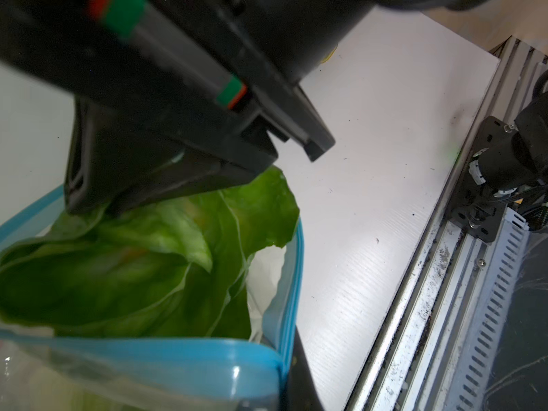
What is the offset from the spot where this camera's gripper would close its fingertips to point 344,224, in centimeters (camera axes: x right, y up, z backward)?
(9.3, 2.5, -21.5)

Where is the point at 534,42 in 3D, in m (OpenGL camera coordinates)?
(0.508, 0.297, -0.426)

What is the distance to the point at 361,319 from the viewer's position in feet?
0.915

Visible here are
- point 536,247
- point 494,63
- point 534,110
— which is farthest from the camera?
point 494,63

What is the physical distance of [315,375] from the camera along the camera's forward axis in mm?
260

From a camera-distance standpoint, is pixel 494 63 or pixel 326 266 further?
pixel 494 63

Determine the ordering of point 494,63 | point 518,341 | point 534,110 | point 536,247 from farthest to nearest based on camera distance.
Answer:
point 494,63 → point 536,247 → point 518,341 → point 534,110

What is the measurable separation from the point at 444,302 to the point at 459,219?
0.110 m

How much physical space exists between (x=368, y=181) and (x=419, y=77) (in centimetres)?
22.0

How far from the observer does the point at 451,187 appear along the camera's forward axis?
0.335 m

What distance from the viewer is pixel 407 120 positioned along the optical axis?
36.4 centimetres

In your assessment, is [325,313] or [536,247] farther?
[536,247]

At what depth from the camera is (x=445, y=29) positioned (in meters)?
0.426

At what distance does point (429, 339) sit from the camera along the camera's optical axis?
274 millimetres

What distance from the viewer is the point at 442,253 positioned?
305 millimetres

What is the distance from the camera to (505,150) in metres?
0.290

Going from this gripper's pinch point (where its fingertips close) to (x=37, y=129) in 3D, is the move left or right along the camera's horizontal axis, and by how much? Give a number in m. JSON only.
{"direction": "left", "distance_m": 0.326}

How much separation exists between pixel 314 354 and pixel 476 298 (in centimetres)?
22.4

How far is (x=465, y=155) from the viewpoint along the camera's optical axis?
1.154 feet

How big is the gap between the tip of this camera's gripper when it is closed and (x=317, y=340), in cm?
20.7

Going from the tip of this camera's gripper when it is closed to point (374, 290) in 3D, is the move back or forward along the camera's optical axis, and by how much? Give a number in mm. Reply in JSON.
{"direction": "forward", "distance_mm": 194}

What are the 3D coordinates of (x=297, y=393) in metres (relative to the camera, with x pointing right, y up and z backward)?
(0.006, -0.047, -0.061)

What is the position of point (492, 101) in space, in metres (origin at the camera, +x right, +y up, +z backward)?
(0.384, 0.171, -0.386)

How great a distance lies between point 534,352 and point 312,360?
27.9 cm

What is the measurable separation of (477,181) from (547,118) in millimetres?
100

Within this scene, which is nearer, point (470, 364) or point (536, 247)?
point (470, 364)

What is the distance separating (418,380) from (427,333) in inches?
1.96
